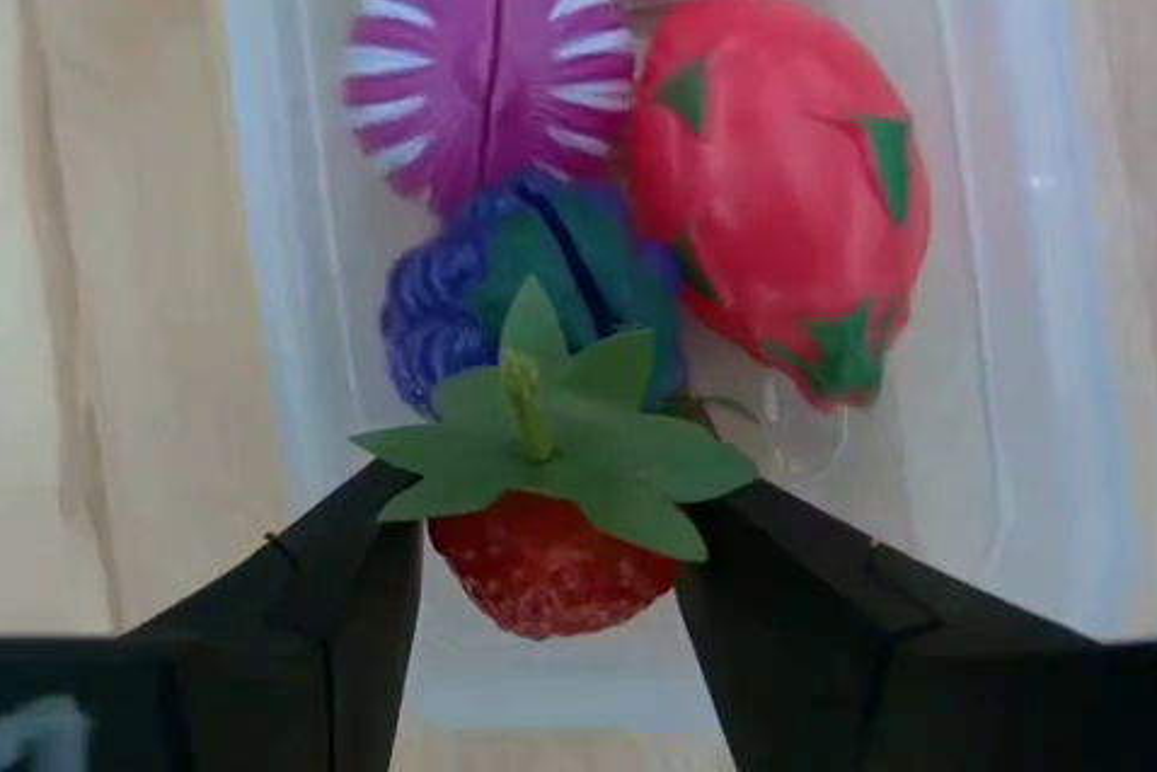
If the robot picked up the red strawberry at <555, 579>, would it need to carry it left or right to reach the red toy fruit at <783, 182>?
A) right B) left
A
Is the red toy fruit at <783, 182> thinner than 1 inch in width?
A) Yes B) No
B
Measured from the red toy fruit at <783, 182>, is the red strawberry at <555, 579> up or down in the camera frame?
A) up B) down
B
